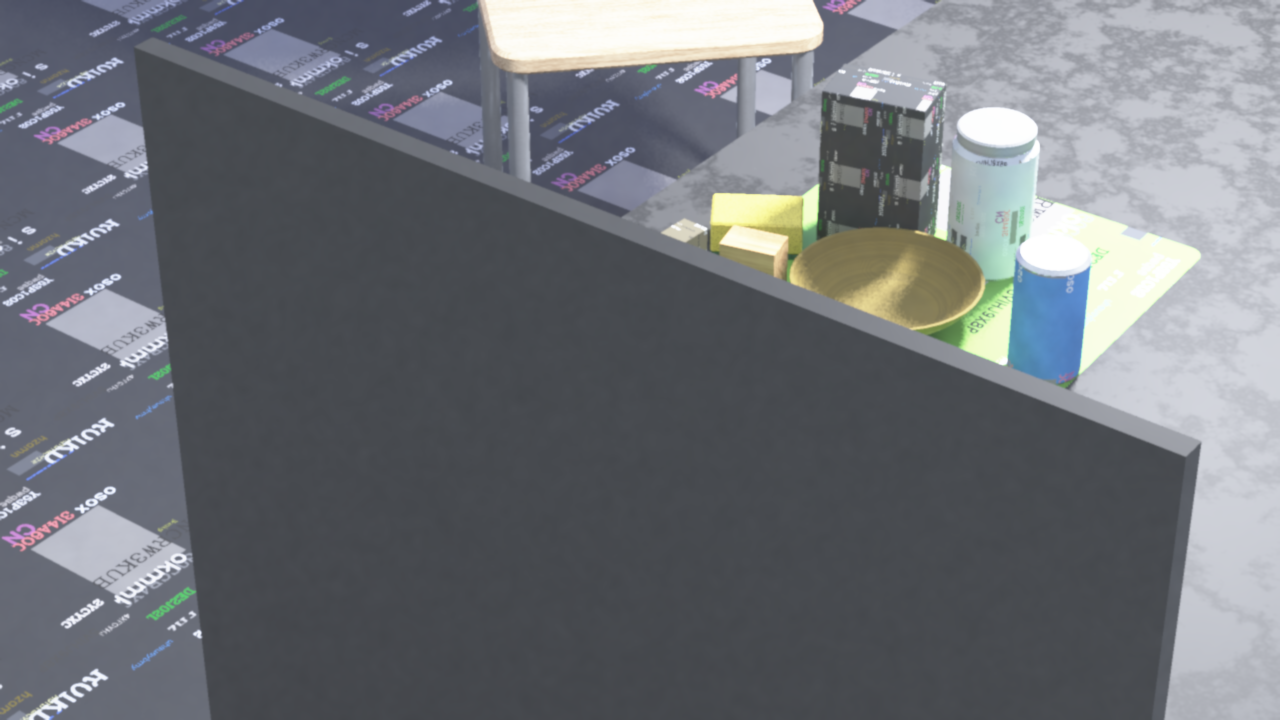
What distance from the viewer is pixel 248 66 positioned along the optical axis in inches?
180.10

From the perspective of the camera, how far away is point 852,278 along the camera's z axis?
8.638 ft

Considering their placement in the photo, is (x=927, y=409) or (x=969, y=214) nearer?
(x=927, y=409)

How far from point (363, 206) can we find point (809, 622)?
1.455 feet

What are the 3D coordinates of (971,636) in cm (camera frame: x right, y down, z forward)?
(22.0, 18.3, 185.4)

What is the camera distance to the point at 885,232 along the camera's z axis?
264.9cm

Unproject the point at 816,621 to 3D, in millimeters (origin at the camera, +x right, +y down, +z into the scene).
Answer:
(122, 181, 1941)

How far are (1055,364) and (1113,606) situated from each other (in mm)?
732

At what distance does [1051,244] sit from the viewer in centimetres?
246.2

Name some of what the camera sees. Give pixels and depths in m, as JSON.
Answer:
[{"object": "can", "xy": [1049, 308], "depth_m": 2.445}, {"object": "bowl", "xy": [893, 275], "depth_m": 2.638}]

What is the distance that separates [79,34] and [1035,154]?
8.157ft

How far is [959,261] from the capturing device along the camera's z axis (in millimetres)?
2616

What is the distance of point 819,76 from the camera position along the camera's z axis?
4541 millimetres

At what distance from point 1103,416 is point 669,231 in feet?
3.040

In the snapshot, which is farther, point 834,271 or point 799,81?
point 799,81

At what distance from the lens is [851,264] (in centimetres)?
264.0

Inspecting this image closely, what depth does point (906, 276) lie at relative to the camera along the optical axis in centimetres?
263.5
